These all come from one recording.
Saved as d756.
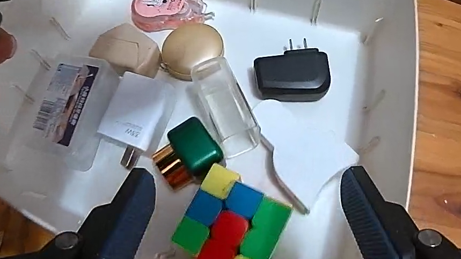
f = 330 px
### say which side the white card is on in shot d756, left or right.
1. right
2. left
1. right

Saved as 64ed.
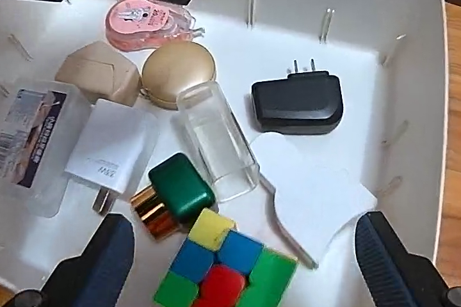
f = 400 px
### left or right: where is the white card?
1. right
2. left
1. right

